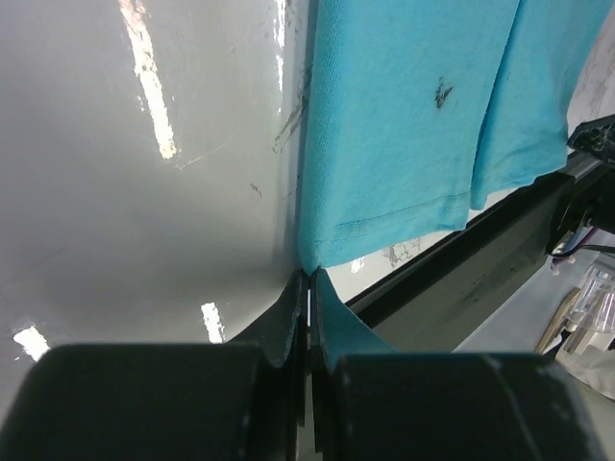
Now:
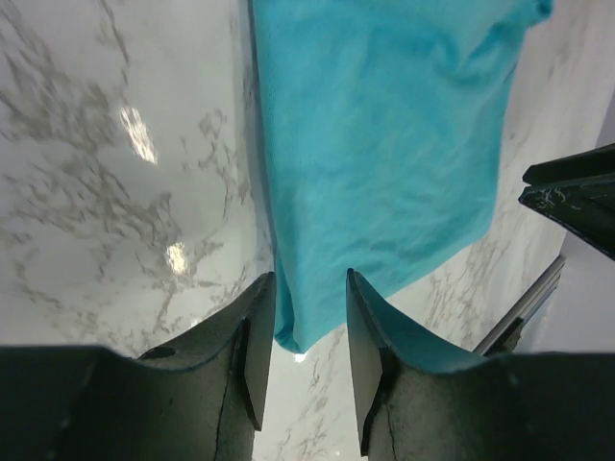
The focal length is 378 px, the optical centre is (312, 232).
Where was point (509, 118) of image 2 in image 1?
out of view
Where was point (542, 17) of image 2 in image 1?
out of view
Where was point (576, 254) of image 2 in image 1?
out of view
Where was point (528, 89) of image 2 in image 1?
out of view
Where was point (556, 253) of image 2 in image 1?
out of view
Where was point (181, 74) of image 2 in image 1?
out of view
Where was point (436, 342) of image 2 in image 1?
on the gripper
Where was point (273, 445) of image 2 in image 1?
out of view
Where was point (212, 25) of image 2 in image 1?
out of view
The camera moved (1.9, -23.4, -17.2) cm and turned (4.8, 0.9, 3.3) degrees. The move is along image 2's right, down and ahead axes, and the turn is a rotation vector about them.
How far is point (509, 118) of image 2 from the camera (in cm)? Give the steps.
In image 1: out of view, so can't triangulate
Depth: about 33.2 cm
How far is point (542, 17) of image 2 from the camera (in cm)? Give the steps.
In image 1: out of view, so can't triangulate
Depth: about 26.3 cm
